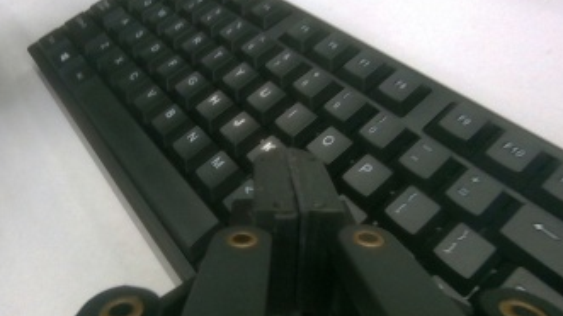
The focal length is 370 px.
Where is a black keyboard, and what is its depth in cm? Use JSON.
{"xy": [203, 77], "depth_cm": 17.3}
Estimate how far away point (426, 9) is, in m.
0.204
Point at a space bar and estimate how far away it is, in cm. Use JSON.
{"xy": [189, 221], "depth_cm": 13.5}
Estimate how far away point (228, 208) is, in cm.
13.4
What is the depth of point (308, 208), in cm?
7.7
